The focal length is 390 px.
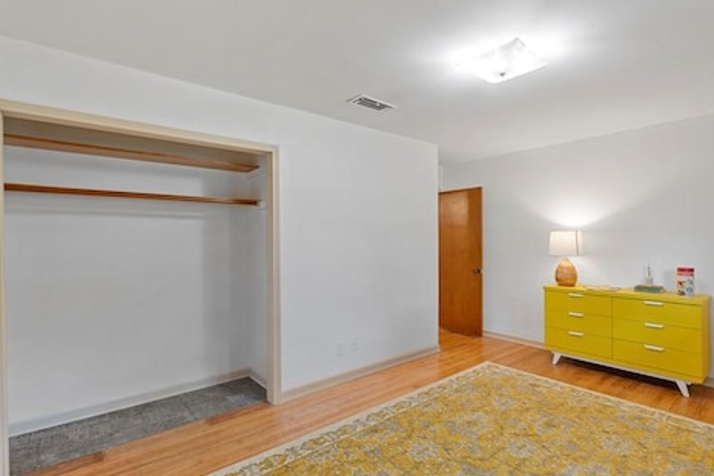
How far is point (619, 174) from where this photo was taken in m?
3.77

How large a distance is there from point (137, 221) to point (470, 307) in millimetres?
4018

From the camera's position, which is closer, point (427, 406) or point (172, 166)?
point (427, 406)

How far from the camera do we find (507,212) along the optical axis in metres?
4.83

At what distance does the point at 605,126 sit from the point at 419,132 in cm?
181

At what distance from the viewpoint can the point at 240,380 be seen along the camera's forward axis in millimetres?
3838

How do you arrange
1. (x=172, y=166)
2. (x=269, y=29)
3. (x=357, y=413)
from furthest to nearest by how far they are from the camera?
(x=172, y=166) > (x=357, y=413) > (x=269, y=29)

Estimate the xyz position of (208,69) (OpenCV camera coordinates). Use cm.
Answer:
(-94, -108, 259)

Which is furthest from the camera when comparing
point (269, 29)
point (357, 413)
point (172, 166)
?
point (172, 166)

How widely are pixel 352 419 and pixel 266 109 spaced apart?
8.07 ft

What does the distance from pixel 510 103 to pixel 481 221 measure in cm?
235

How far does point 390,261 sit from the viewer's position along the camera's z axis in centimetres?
402

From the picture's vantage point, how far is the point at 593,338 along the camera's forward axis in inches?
140

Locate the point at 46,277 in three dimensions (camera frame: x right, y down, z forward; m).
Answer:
(-2.25, 0.29, 3.05)

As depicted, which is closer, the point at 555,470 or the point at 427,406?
the point at 555,470

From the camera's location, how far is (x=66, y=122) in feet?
7.90

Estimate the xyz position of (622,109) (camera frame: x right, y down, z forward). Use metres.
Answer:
(2.28, -1.09, 3.12)

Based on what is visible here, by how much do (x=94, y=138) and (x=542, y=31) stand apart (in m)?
3.29

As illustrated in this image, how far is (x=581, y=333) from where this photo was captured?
3647mm

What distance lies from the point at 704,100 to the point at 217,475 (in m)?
4.33

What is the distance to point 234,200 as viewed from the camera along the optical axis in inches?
139

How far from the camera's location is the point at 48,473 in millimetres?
2382

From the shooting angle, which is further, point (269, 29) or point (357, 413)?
point (357, 413)
